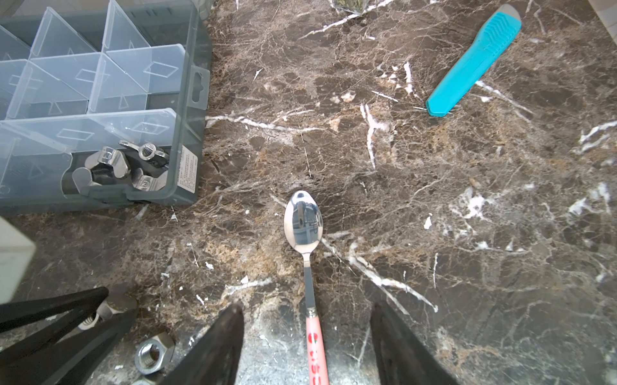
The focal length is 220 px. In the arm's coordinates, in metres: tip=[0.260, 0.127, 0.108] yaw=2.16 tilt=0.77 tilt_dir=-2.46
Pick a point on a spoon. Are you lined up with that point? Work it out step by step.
Spoon: pixel (303, 222)
Going straight down, the gripper lands at: (316, 289)
Gap right in the image ≈ -0.010 m
Gap up in the image ≈ 0.050 m
Image right, in the arm's axes = (cos(yaw), sin(yaw)) = (cos(2.16), sin(2.16)) = (-0.556, 0.831)
Image up, in the arm's axes = (-sin(yaw), cos(yaw)) = (-0.831, -0.556)
Move = gap right · image right + gap up · image up = -0.010 · (-0.556, 0.831) + 0.050 · (-0.831, -0.556) = (-0.036, -0.036) m
New position = tip + move = (0.260, 0.127) + (-0.036, -0.036) = (0.224, 0.091) m
Length of the move = √((-0.036)² + (-0.036)²) = 0.051 m
Lined up (within 0.02 m)? 0.051 ≥ 0.02, so no
